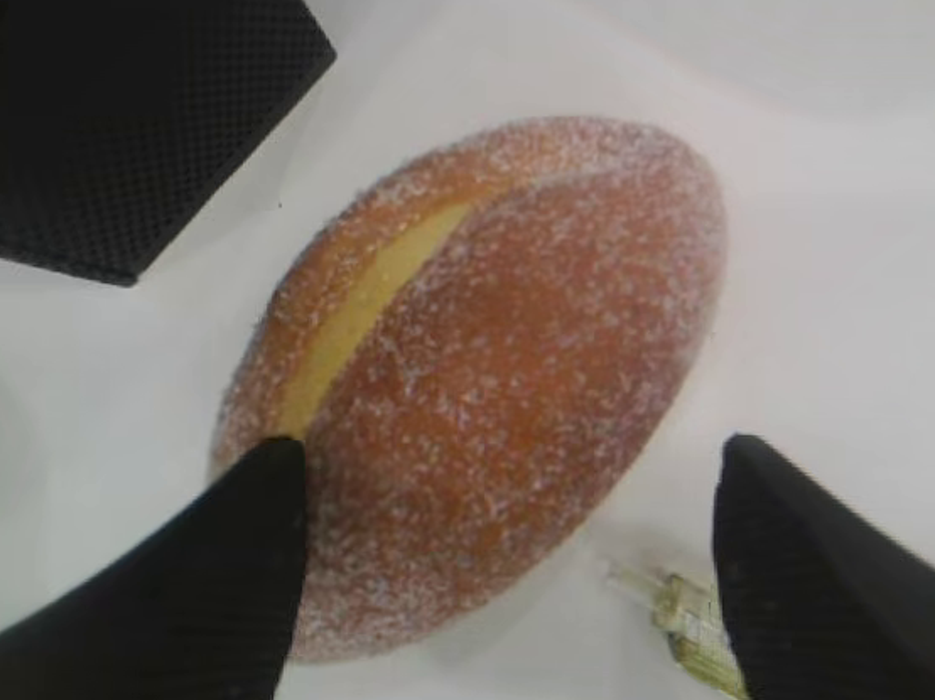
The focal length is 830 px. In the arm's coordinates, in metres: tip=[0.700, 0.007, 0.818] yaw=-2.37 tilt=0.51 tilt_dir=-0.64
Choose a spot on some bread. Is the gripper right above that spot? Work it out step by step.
Bread: at (497, 392)
Going straight down, the gripper lands at: (511, 497)
Gap right in the image ≈ -0.002 m
Gap up in the image ≈ 0.015 m
Image right, in the arm's axes = (cos(yaw), sin(yaw)) = (cos(-2.37), sin(-2.37)) = (-0.717, -0.697)
Image up, in the arm's axes = (-sin(yaw), cos(yaw)) = (0.697, -0.717)
Move = gap right · image right + gap up · image up = -0.002 · (-0.717, -0.697) + 0.015 · (0.697, -0.717) = (0.012, -0.009) m
Goal = tip + move = (0.700, 0.007) + (0.012, -0.009) = (0.712, -0.002) m
Distance to move = √(0.012² + (-0.009)²) = 0.015 m
Lined up (within 0.02 m)? 0.015 < 0.02, so yes
